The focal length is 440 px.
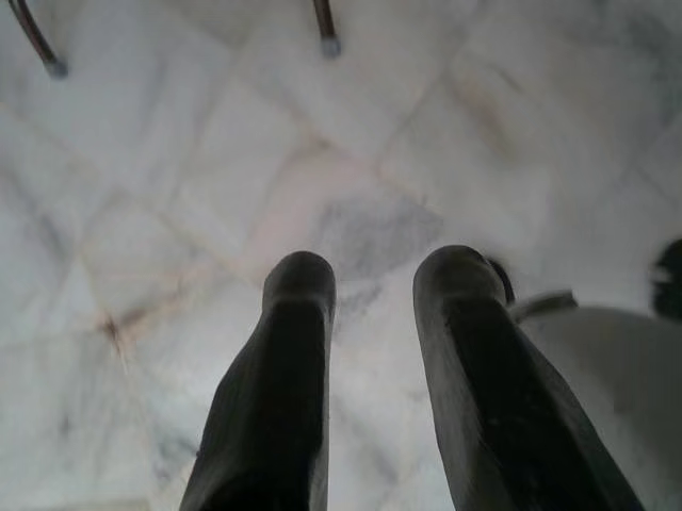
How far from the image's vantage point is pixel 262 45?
0.60 m

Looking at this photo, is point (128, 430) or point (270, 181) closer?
point (270, 181)

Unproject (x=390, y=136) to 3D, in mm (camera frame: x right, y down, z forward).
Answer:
(62, -156, 583)

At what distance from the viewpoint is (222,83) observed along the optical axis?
0.62m

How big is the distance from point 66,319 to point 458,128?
67.0 cm

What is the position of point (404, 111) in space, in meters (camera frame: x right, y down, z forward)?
(0.080, -0.189, 0.578)

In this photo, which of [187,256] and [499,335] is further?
[187,256]

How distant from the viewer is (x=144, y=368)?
686mm

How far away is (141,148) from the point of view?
0.65m

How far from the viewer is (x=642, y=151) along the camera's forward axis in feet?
1.75

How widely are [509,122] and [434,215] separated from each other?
15.0 cm

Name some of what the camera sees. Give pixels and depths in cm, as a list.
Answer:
- marble floor (160, 212): 65.2 cm

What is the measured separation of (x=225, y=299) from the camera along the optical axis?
64.6 cm

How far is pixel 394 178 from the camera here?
1.927 ft

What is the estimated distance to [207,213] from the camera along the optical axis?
0.64m

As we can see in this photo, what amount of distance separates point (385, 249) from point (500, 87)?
0.834 ft

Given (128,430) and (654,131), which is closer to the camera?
(654,131)

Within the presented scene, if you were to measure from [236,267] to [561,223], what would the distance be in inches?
17.49
